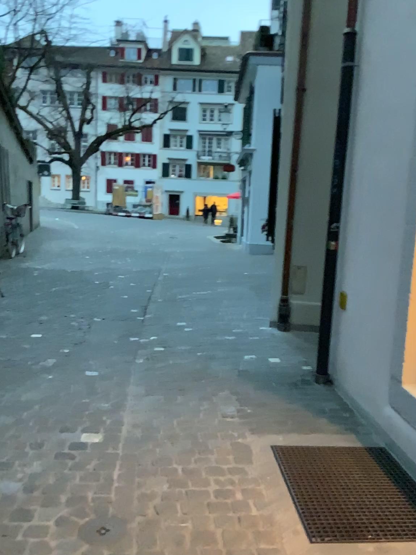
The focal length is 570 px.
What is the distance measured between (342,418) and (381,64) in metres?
2.28

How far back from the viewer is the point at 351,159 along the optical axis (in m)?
4.18

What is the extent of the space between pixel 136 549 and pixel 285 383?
229 cm

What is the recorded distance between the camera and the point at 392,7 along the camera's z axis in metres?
3.42

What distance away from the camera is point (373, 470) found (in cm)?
289

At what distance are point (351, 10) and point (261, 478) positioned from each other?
11.1 ft

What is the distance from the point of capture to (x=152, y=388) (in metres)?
4.00

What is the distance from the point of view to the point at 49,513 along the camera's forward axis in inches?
91.7

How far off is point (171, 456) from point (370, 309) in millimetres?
1531

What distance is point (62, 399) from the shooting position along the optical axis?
3.66m

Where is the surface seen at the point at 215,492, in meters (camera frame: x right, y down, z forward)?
(0.03, 0.98, 2.59)

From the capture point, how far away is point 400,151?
10.6 ft

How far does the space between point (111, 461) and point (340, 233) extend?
2451mm

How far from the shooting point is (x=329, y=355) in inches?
171

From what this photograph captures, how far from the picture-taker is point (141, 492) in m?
2.56

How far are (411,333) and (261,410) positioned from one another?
3.63 ft

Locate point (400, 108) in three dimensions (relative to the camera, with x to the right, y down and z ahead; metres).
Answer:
(1.09, -0.96, 3.24)

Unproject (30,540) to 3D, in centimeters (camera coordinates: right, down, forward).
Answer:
(-66, 98, 213)
